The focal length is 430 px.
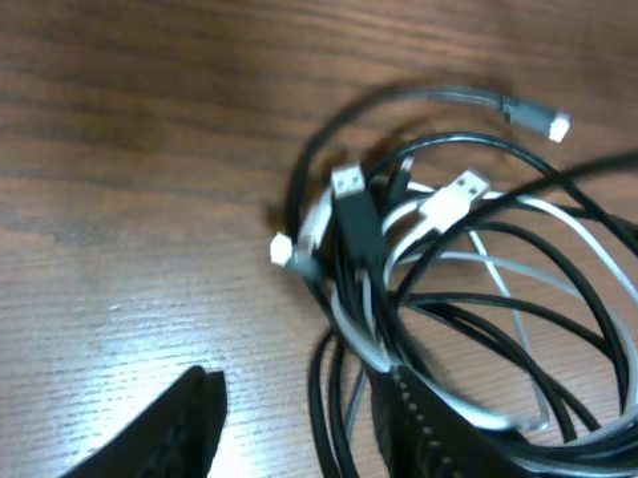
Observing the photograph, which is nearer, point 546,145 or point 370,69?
point 370,69

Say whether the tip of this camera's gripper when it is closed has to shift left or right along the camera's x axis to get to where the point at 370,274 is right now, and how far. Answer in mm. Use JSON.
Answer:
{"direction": "right", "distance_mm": 23}

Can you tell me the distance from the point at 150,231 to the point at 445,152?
0.14m

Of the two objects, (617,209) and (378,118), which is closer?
(378,118)

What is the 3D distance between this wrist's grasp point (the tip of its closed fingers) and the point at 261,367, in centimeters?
9.5

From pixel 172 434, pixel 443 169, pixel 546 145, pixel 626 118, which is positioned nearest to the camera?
pixel 172 434

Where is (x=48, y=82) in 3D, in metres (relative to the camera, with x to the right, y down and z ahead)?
(-0.093, -0.054, 0.143)

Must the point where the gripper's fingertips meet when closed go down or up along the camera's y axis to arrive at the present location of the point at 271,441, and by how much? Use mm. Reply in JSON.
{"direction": "down", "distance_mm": 57}

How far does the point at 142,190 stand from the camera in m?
0.16

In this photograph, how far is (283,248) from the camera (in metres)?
0.17

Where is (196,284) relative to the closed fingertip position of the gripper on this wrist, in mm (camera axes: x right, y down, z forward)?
(-44, -16, 75)

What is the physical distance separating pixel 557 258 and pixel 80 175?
213 millimetres

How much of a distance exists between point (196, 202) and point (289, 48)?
73mm

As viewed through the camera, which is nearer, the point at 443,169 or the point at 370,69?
the point at 370,69

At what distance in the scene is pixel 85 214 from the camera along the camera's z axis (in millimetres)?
152

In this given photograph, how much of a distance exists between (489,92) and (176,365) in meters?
0.19

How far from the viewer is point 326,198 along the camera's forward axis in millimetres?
179

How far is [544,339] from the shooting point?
251 mm

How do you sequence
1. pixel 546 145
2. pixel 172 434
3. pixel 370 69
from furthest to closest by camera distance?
pixel 546 145, pixel 370 69, pixel 172 434

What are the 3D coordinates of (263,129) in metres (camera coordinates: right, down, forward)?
(-0.023, -0.044, 0.174)

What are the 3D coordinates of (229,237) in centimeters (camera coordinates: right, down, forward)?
(-3.7, -0.1, 17.3)

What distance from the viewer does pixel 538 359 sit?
0.821 feet

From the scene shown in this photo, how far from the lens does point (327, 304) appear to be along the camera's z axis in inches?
7.33

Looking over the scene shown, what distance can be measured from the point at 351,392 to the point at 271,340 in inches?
1.90

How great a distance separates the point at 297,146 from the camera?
18.0 centimetres

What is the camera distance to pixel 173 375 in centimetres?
17.1

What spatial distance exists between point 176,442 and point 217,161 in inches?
4.69
